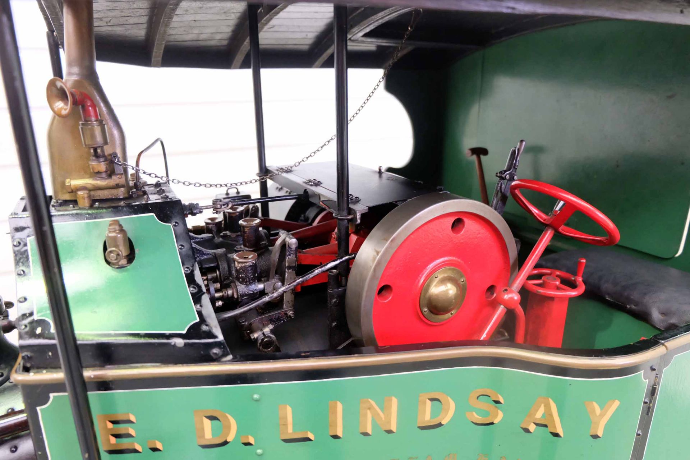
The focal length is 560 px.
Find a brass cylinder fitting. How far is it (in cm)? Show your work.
Location: (95, 183)
Endpoints: (65, 185), (124, 180)
Span in pixels = sqrt((124 - 65)^2 + (185 - 180)^2) = 59 px
Actual span: about 18.0 cm
Depth = focal length * actual span / span in pixels = 560 * 18.0 / 59 = 170.8 cm
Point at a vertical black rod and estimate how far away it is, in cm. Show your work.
Location: (341, 132)
Endpoints: (337, 5), (344, 283)
Span in pixels = sqrt((344 - 337)^2 + (283 - 5)^2) = 278 px
Actual span: about 91.1 cm
Depth = focal length * actual span / span in pixels = 560 * 91.1 / 278 = 183.5 cm
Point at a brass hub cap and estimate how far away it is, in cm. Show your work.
Location: (443, 294)
Endpoints: (428, 318), (457, 269)
Span in pixels = sqrt((457 - 428)^2 + (318 - 269)^2) = 57 px
Actual span: about 21.0 cm
Depth = focal length * actual span / span in pixels = 560 * 21.0 / 57 = 206.3 cm
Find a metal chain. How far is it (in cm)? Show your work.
Location: (303, 159)
Endpoints: (161, 180), (422, 12)
Span in pixels = sqrt((422 - 161)^2 + (180 - 12)^2) = 310 px
Actual span: about 126.6 cm
Depth = focal length * actual span / span in pixels = 560 * 126.6 / 310 = 228.7 cm
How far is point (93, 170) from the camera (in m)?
1.673
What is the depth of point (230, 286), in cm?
202.2
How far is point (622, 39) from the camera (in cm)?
263.8
